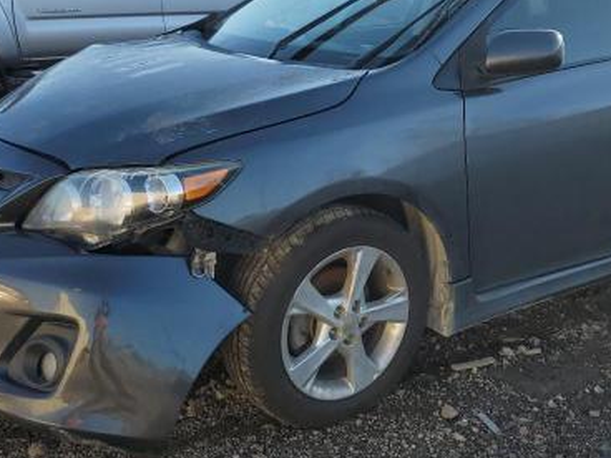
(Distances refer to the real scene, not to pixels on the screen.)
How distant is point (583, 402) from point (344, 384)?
932 mm

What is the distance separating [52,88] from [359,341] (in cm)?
144

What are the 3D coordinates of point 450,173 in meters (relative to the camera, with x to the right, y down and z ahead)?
(0.50, -0.19, 3.11)

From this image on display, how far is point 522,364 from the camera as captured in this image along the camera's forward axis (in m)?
3.61

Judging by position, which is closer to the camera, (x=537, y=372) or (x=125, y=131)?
(x=125, y=131)

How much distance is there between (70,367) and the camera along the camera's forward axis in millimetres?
2611

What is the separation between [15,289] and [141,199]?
426 millimetres

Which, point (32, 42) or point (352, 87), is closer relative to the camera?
point (352, 87)

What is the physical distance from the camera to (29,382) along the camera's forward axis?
2.68 metres

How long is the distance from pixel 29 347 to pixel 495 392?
1.67m

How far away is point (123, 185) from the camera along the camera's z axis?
2.68m

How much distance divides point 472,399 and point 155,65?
1.71 meters

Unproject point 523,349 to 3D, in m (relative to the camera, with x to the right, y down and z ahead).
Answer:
(0.90, 0.50, 3.73)

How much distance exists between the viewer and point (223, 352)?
2.93 metres

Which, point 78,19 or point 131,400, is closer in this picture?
point 131,400

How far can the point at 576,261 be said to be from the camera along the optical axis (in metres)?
3.58

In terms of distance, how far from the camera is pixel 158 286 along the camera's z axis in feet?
8.61

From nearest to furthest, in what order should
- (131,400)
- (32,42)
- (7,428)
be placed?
(131,400)
(7,428)
(32,42)

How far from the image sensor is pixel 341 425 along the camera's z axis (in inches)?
124

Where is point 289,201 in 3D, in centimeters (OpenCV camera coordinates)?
(-5, -8, 278)

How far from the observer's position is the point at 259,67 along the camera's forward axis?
3322 mm

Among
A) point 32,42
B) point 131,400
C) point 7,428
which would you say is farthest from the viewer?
point 32,42

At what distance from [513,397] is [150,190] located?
158 centimetres
